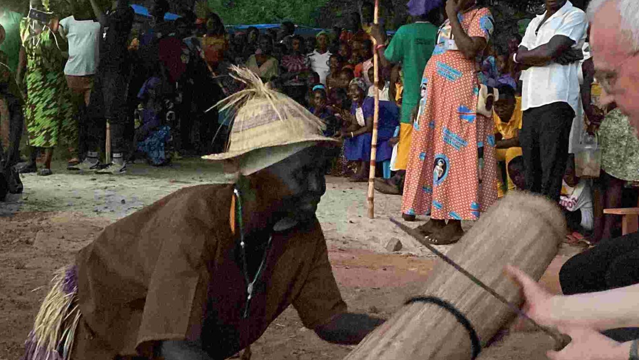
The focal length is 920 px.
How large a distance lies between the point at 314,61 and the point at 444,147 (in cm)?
691

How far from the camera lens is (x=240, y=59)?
43.2ft

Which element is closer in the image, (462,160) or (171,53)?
(462,160)

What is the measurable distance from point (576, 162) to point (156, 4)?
22.6ft

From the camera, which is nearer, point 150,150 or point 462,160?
point 462,160

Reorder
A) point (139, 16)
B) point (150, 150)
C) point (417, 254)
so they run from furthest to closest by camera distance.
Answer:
1. point (139, 16)
2. point (150, 150)
3. point (417, 254)

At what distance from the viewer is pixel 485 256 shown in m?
2.47

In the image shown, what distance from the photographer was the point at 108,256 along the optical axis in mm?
2837

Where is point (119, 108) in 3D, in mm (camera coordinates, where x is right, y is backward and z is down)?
(-2240, -10626, -805)

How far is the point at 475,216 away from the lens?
269 inches

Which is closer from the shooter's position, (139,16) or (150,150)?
(150,150)

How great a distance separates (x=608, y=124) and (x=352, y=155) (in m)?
4.58

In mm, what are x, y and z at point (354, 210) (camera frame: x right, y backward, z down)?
(321, -8410, 274)

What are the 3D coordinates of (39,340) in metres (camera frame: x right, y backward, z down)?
(-0.90, -3.08, 0.52)

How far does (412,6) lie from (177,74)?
525 cm

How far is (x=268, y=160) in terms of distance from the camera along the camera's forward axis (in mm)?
2690

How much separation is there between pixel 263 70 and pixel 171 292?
389 inches

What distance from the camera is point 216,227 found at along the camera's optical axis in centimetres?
267

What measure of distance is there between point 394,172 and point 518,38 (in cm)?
650

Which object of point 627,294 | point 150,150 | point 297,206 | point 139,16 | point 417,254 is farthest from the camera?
point 139,16

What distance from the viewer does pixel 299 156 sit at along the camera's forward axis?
2.67 m

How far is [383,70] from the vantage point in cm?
879

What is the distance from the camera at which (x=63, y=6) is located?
10518 mm
